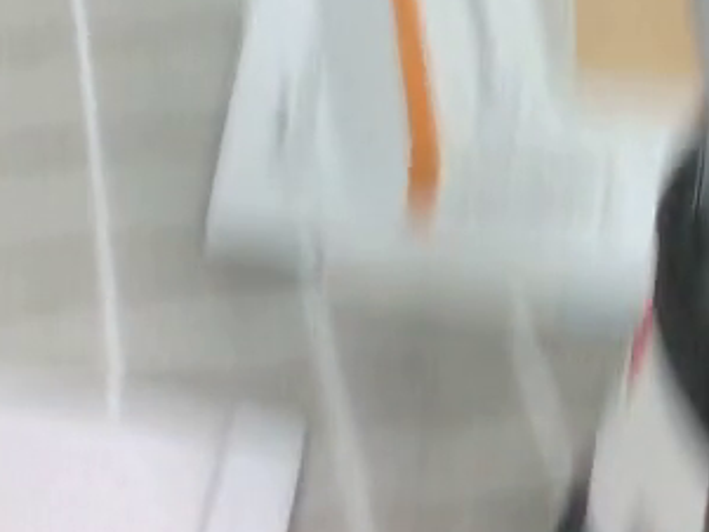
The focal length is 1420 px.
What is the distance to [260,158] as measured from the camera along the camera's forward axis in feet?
1.272

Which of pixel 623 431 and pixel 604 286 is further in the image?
pixel 604 286

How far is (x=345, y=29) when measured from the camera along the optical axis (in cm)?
41.2

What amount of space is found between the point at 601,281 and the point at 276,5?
13.8 centimetres

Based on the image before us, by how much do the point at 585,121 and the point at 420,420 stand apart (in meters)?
0.099

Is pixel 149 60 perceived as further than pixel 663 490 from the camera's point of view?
Yes

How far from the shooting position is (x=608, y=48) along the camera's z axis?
1.325ft

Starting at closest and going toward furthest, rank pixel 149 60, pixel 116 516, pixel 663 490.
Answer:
1. pixel 663 490
2. pixel 116 516
3. pixel 149 60

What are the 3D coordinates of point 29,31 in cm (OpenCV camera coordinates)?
(-9.6, -6.9, 41.7)

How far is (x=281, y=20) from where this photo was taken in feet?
1.400

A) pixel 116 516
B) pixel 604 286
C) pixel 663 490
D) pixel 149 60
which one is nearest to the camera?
pixel 663 490

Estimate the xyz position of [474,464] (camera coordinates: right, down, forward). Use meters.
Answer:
(0.028, 0.046, 0.336)

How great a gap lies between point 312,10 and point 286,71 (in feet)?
0.097

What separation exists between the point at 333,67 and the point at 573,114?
6.9 centimetres

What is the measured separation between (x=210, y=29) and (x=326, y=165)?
0.069 meters

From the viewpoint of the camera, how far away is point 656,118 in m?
0.387

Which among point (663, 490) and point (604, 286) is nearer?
point (663, 490)

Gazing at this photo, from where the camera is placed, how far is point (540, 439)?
0.343m

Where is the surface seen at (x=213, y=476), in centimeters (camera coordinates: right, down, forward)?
(-3.2, 4.7, 32.4)

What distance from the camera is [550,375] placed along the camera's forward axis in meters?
0.355

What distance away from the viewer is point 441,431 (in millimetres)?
341

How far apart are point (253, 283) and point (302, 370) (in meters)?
0.029

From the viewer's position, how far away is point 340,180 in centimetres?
38.2
